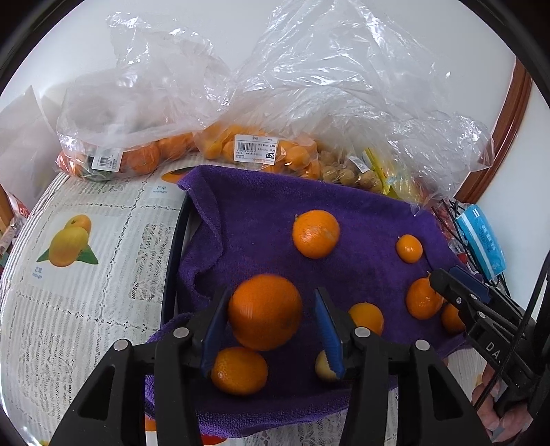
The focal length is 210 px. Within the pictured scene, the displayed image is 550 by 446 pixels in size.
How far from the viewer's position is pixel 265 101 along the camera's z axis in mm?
186

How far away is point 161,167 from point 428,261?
0.379 metres

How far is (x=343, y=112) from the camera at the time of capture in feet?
0.669

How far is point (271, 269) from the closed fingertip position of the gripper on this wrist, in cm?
4.7

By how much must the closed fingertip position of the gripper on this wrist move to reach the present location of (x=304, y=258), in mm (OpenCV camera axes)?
(31, -16, 62)

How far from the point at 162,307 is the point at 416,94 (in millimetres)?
202

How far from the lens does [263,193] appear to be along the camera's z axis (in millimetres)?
216

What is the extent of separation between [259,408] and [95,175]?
27.5 centimetres

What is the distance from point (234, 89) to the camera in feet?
0.439

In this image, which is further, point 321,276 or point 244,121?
point 244,121

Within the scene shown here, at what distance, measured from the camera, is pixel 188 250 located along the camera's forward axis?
0.151 m

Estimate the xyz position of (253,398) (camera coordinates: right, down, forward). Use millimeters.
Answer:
(-10, 94, 98)

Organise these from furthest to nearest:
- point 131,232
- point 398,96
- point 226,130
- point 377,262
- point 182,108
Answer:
point 226,130 > point 377,262 > point 131,232 > point 182,108 > point 398,96

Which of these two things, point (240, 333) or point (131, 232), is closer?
point (240, 333)

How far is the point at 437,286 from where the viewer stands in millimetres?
134

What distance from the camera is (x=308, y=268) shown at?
7.34 inches

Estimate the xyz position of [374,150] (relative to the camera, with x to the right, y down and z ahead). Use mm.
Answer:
(144, -122, 252)

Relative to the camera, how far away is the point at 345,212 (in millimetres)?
249

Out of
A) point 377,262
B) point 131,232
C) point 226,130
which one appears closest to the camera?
point 131,232

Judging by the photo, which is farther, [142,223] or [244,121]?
[244,121]

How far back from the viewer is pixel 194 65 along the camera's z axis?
11.6 centimetres

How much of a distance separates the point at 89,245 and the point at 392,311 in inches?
11.81

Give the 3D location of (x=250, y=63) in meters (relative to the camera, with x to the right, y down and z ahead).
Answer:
(-0.017, -0.146, 0.131)

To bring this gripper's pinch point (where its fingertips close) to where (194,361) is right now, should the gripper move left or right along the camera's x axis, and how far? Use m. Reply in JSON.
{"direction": "left", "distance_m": 0.027}

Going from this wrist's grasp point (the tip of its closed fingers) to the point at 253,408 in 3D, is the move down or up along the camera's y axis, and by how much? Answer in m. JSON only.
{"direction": "down", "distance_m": 0.052}

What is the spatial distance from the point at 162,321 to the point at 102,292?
0.079 meters

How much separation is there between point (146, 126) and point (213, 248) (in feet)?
0.412
